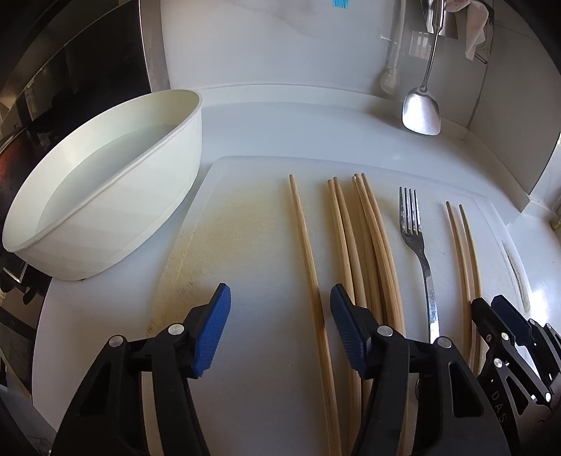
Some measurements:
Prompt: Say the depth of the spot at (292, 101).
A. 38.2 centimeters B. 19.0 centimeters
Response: A

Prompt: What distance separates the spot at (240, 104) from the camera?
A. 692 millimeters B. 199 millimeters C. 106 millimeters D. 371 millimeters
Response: D

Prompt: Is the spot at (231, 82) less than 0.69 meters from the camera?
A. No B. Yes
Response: B

